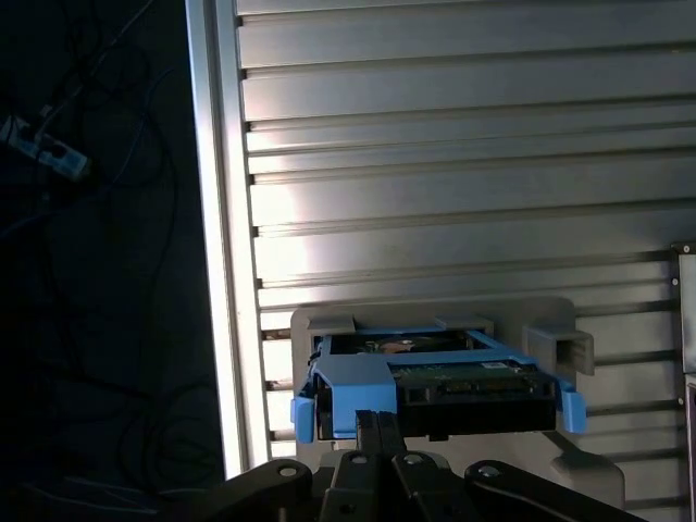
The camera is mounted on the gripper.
Which is nearer to us in this shot, point (375, 445) or point (414, 47)? Tell me briefly.
Answer: Point (375, 445) sits closer.
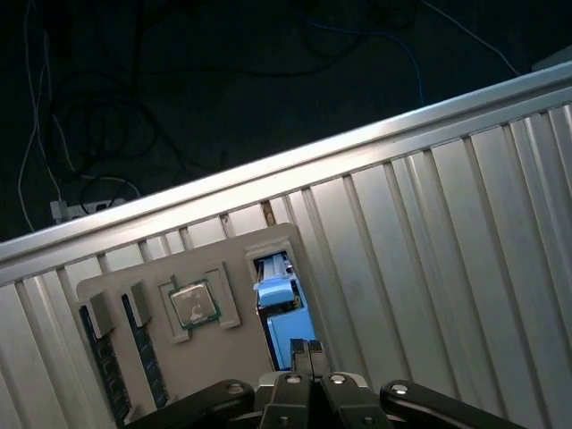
Which is nearer to us in this shot, point (175, 127) or point (186, 349)? Tell me briefly.
Answer: Point (186, 349) sits closer.
